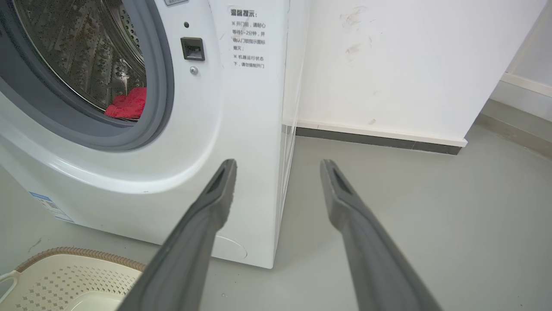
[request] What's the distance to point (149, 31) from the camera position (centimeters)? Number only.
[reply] 21.4
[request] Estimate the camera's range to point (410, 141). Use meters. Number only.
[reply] 0.848
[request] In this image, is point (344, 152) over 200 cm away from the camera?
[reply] No
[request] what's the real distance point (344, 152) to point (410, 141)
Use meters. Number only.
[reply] 0.273
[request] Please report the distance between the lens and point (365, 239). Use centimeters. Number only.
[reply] 6.9
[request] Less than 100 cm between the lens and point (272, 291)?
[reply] Yes
